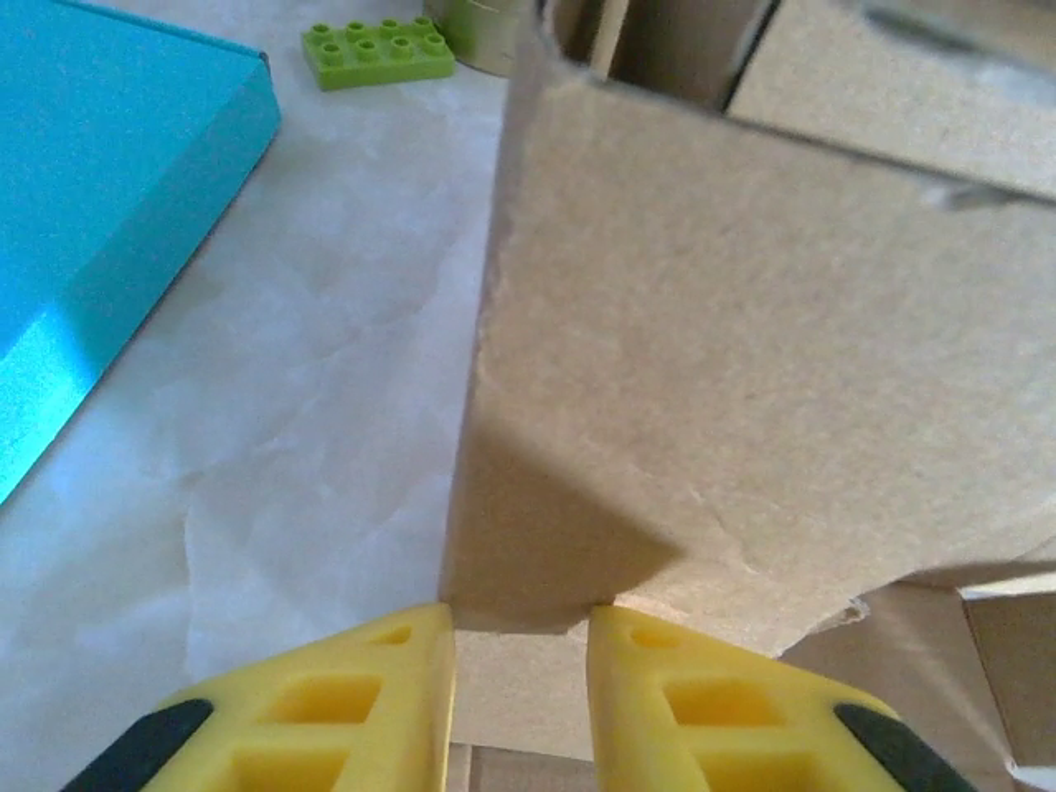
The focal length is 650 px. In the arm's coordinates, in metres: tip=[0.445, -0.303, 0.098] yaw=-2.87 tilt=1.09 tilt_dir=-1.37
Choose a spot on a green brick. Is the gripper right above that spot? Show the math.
Green brick: at (350, 56)
Where the gripper would land: (522, 638)
Error right in the image ≈ -0.071 m
Error up in the image ≈ 0.269 m
Image right, in the arm's axes = (cos(yaw), sin(yaw)) = (cos(-2.87), sin(-2.87)) = (-0.963, -0.268)
Image up, in the arm's axes = (-sin(yaw), cos(yaw)) = (0.268, -0.963)
Move = error right × image right + error up × image up = -0.071 × (-0.963, -0.268) + 0.269 × (0.268, -0.963) = (0.140, -0.240) m
Target = tip + move = (0.445, -0.303) + (0.140, -0.240) = (0.585, -0.543) m
Length of the move = √(0.140² + (-0.240)²) = 0.278 m
Lined up (within 0.02 m)? 0.278 ≥ 0.02, so no
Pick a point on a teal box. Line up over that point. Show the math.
Teal box: at (137, 122)
Where the gripper would land: (522, 638)
Error right in the image ≈ -0.124 m
Error up in the image ≈ 0.170 m
Image right, in the arm's axes = (cos(yaw), sin(yaw)) = (cos(-2.87), sin(-2.87)) = (-0.963, -0.268)
Image up, in the arm's axes = (-sin(yaw), cos(yaw)) = (0.268, -0.963)
Move = error right × image right + error up × image up = -0.124 × (-0.963, -0.268) + 0.170 × (0.268, -0.963) = (0.165, -0.130) m
Target = tip + move = (0.445, -0.303) + (0.165, -0.130) = (0.610, -0.433) m
Length of the move = √(0.165² + (-0.130)²) = 0.210 m
Lined up to begin with (within 0.02 m)? 0.210 ≥ 0.02, so no
